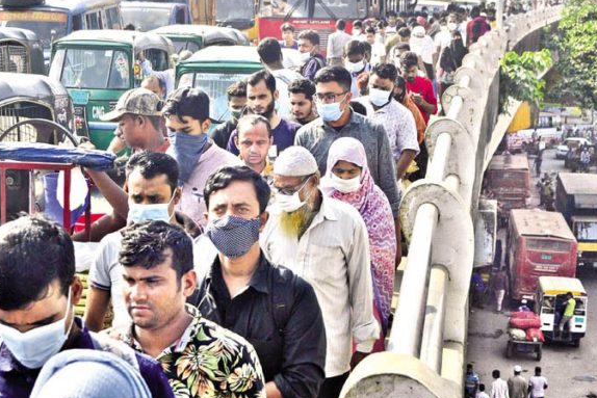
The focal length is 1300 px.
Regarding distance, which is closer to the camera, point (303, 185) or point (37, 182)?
point (303, 185)

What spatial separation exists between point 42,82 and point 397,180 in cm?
528

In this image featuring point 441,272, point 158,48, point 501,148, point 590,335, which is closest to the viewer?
point 441,272

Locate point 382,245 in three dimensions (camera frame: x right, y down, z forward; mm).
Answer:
(383, 214, 5956)

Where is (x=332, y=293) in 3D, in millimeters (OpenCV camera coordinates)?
(130, 363, 4991)

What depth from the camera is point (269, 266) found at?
422 centimetres

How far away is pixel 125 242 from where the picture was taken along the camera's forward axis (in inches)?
137

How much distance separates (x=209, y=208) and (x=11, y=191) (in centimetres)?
452

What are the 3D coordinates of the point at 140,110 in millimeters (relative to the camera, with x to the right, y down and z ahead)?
(-817, -458, 6703)

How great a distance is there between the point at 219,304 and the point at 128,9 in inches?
990

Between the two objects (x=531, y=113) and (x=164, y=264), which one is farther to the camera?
(x=531, y=113)

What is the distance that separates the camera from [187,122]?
6.37m

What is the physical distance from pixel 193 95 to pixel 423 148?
451 cm

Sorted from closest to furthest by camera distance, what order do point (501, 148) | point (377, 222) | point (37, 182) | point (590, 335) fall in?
point (377, 222) < point (37, 182) < point (590, 335) < point (501, 148)

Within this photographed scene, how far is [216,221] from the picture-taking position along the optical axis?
428cm

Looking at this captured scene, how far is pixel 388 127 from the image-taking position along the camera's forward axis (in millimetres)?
8722

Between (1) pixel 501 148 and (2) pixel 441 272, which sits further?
(1) pixel 501 148

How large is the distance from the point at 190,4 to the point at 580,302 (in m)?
18.6

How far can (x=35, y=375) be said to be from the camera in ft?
9.22

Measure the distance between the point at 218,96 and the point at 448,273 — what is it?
676 cm

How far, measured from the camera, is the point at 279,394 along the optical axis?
13.7ft

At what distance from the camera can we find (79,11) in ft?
73.1

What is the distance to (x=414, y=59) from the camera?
11.3 m
